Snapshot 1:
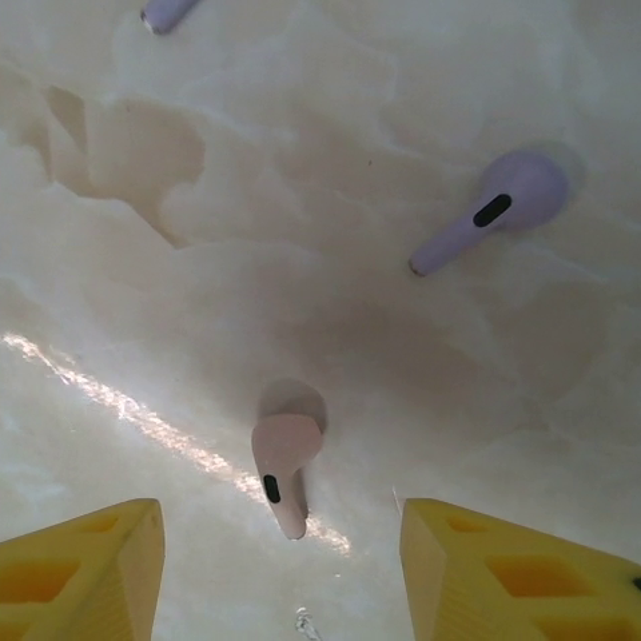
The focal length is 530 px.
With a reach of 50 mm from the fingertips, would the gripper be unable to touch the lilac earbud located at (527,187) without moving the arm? yes
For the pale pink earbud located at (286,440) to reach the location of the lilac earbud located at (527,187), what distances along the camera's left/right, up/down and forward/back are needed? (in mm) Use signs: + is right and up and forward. 46, 53, -22
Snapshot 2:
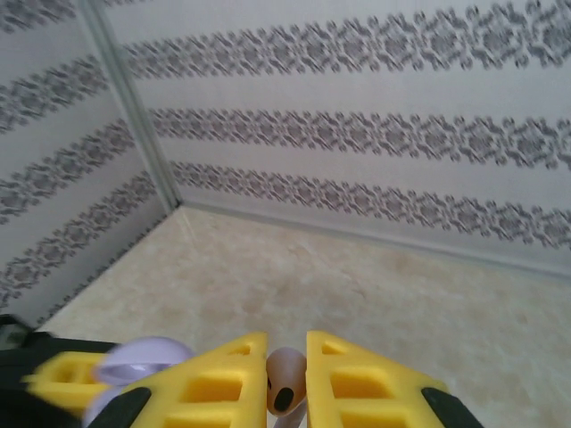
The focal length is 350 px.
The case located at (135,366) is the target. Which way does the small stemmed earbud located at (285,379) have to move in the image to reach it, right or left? left
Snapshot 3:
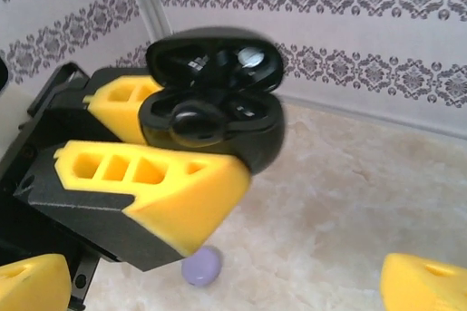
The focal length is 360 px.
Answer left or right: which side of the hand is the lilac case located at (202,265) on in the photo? left
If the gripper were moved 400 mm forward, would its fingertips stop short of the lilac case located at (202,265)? no
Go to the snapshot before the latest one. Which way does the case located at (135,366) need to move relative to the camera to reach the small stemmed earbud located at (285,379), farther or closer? closer
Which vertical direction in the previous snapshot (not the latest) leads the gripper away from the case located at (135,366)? up
